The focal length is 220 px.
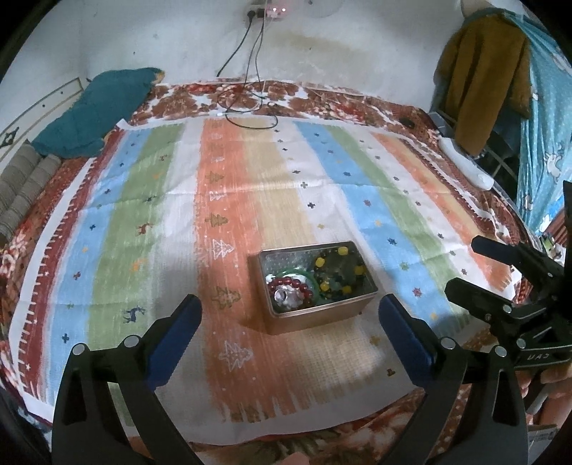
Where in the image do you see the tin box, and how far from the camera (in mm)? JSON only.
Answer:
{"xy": [315, 315], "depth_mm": 245}

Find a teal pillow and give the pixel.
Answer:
[93,114]

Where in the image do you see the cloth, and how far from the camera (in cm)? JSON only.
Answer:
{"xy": [250, 200], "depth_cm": 42.4}

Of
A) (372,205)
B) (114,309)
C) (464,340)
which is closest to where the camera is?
(114,309)

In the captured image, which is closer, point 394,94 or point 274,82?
point 274,82

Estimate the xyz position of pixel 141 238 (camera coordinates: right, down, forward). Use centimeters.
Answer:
(-25.4, 0.4, 31.7)

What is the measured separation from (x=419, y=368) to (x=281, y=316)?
17.6 cm

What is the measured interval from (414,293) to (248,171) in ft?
1.413

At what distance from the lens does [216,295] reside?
28.1cm

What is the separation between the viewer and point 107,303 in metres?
0.229

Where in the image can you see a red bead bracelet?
[290,282]

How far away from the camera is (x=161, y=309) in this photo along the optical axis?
0.249 m

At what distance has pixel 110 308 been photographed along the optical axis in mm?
226

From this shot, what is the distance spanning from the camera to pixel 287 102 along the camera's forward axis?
32.61 inches

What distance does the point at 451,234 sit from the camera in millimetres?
484

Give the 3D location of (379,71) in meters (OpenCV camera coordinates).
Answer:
(0.505, -0.928, 0.909)

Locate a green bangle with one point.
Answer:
(312, 283)

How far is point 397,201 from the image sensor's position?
525 mm

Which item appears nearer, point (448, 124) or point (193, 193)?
point (193, 193)

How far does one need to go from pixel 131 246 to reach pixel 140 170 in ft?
0.781

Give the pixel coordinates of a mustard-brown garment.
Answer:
[479, 79]

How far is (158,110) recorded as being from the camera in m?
0.645

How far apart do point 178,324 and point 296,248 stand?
0.705 feet
